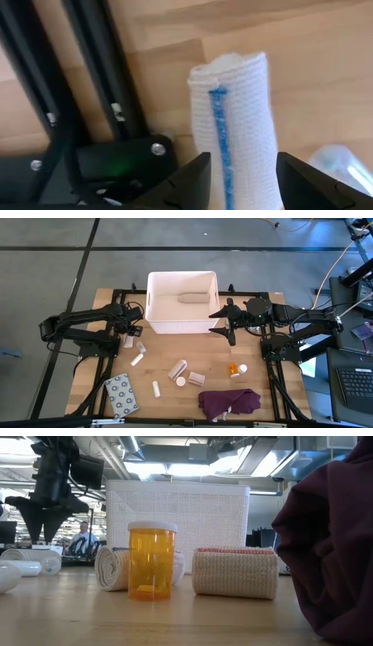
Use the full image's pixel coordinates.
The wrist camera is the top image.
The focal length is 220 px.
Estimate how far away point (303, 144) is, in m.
0.181
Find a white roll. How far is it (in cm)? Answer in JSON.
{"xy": [236, 135], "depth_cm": 15.0}
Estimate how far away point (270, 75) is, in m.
0.163
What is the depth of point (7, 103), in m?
0.180
